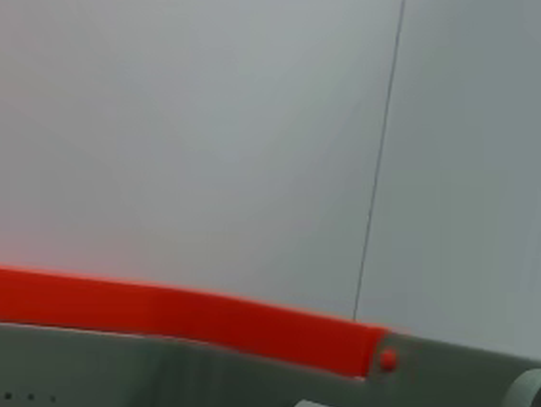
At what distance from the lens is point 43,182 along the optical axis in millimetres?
524

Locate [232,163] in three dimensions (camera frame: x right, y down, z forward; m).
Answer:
(-0.019, -0.020, 0.591)

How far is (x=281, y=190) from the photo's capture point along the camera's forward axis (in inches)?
24.18

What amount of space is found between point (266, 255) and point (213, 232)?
0.125 feet

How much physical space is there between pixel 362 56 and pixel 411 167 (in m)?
0.076

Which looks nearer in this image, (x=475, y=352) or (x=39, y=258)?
(x=475, y=352)

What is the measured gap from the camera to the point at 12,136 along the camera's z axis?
51.2 cm

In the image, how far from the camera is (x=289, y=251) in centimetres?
62.1

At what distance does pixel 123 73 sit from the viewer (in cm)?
54.5

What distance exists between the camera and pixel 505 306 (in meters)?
0.752

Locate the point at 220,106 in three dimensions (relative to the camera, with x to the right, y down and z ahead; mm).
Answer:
(-24, -48, 583)

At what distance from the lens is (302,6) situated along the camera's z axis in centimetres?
61.2

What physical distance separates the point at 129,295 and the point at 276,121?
0.130 meters

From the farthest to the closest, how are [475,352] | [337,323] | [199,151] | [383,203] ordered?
[383,203] > [199,151] > [337,323] > [475,352]

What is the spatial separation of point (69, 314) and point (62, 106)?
92mm

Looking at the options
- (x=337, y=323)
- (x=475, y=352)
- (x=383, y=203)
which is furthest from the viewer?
(x=383, y=203)

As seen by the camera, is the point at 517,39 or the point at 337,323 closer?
the point at 337,323

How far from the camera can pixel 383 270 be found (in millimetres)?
670

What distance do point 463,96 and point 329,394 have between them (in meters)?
0.275

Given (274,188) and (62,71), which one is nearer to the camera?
(62,71)

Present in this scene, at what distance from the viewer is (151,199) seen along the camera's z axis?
56.2 centimetres

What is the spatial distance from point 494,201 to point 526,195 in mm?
33

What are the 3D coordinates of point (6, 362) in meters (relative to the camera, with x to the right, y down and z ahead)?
(-0.111, 0.067, 0.499)
